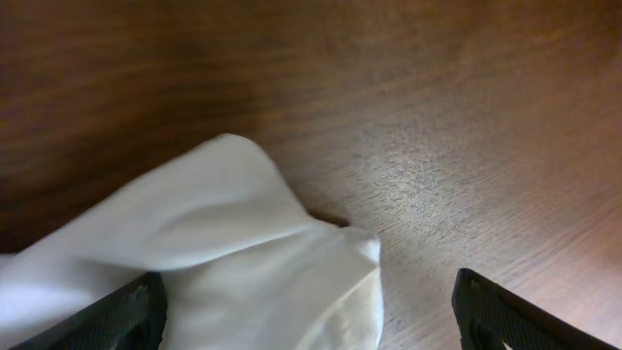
In the left-right direction, how far is the cloth at <270, 273> from the fingers?
Answer:
Estimate: 1.6 cm left.
Quick check: fingertips to the cloth at <270, 273>, along the approach axis, how far?
Answer:
Roughly 2.5 cm.
